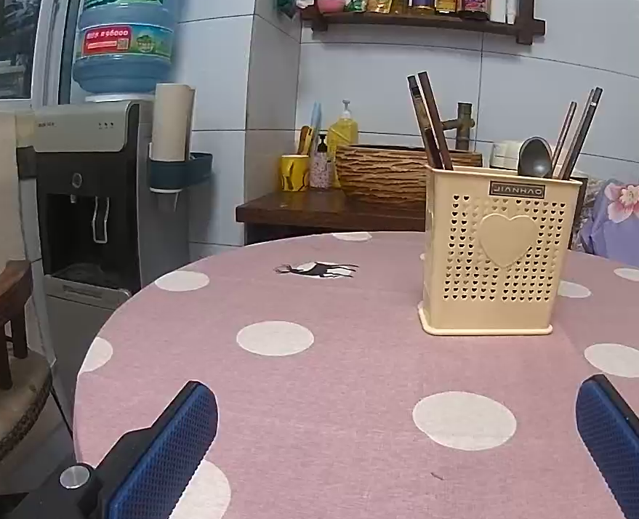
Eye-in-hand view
Could you work out the distance between the cream perforated utensil holder at (497,254) and the grey spoon at (533,155) in centimetres? A rough figure will do. Answer in a sentence.
Answer: The 3D distance between the cream perforated utensil holder at (497,254) and the grey spoon at (533,155) comes to 11 cm.
Which is the far one, the grey spoon at (533,155) or the basket at (387,176)? Answer in a sentence.
Answer: Of the grey spoon at (533,155) and the basket at (387,176), the camera is farther from the basket.
What's the distance from my viewpoint to the round pink polka-dot table at (366,493) in centimetres? A rough figure will do. Answer in a sentence.
Answer: The round pink polka-dot table at (366,493) appears at a camera distance of 22 cm.
From where the camera is, is the spot at pixel (586,45) the more distant one compared to the spot at pixel (437,134)? Yes or no?
Answer: yes
How far away from the viewer does the cream perforated utensil holder at (497,254) sit in centimetres? A rough figure will do. Answer in a sentence.
Answer: The cream perforated utensil holder at (497,254) appears at a camera distance of 38 cm.
For this image, determine the depth of the spot at pixel (179,445). [centimetres] A rough figure will do. Answer in a sentence.
Answer: The camera depth at the spot at pixel (179,445) is 9 cm.
So how far away from us is the spot at pixel (444,383) in this picture in centimetres? A rough figure will do. Answer in a sentence.
Answer: The distance between the lens and the spot at pixel (444,383) is 33 cm.
